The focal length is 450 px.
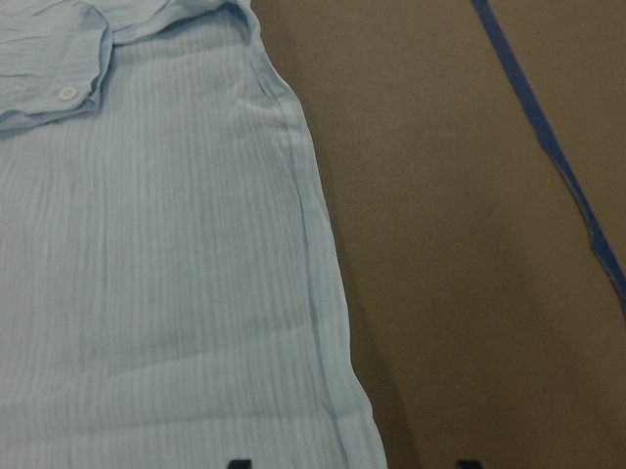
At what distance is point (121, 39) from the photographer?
337mm

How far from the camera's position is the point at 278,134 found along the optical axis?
0.923ft

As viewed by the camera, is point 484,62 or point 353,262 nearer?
point 353,262

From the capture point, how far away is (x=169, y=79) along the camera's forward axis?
316mm

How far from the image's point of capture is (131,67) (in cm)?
32.6

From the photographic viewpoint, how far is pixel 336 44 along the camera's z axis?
309 mm

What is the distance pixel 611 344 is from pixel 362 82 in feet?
0.66

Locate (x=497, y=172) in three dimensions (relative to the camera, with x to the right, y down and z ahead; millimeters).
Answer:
(103, -34, 253)

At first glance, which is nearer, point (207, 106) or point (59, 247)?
point (59, 247)

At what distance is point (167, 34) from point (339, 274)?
0.23m

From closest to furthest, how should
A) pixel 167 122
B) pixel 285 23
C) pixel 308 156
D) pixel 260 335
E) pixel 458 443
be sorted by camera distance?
pixel 458 443
pixel 260 335
pixel 308 156
pixel 167 122
pixel 285 23

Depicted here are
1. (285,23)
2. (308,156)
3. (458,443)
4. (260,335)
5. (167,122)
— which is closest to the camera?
(458,443)

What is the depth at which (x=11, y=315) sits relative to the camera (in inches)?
10.17

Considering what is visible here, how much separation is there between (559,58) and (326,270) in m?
0.20

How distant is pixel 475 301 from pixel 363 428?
0.271 feet

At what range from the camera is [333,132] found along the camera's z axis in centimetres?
28.0

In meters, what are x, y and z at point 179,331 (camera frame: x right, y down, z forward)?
(-0.072, 0.053, 0.241)

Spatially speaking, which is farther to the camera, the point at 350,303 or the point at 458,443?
the point at 350,303

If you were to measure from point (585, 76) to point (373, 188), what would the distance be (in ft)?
0.48

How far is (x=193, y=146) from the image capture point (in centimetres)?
29.0

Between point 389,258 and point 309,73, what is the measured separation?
141 millimetres

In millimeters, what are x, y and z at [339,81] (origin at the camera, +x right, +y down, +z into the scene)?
(17, -99, 295)

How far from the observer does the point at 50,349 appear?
24.7cm
